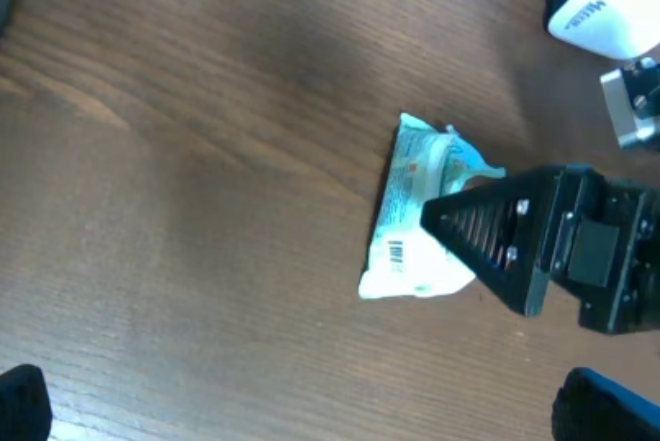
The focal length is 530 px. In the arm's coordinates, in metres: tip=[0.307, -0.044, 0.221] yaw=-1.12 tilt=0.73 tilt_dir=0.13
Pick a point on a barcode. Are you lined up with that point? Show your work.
Barcode: at (395, 243)
Going straight down, the gripper lands at: (190, 351)
Error right in the image ≈ 0.123 m
Error up in the image ≈ 0.067 m
Image right, in the arm's axes = (cos(yaw), sin(yaw)) = (cos(-1.12), sin(-1.12)) = (0.436, -0.900)
Image up, in the arm's axes = (-sin(yaw), cos(yaw)) = (0.900, 0.436)
Move = error right × image right + error up × image up = 0.123 × (0.436, -0.900) + 0.067 × (0.900, 0.436) = (0.114, -0.081) m
New position = tip + move = (0.307, -0.044) + (0.114, -0.081) = (0.421, -0.125) m
Length of the move = √(0.114² + (-0.081)²) = 0.140 m
Lined up (within 0.02 m)? 0.140 ≥ 0.02, so no
